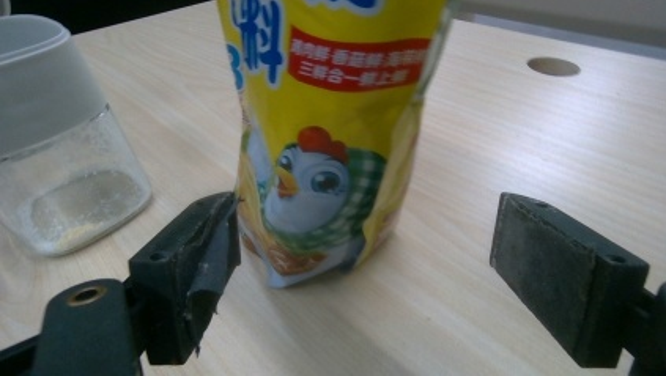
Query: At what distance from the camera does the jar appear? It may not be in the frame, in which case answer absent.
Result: Roughly 16.4 centimetres
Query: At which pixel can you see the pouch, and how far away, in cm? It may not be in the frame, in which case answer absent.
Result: [329, 132], 10.0 centimetres
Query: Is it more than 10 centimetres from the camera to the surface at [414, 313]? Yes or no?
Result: Yes
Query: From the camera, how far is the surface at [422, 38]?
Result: Roughly 8.3 centimetres
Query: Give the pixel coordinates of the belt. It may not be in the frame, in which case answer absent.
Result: absent
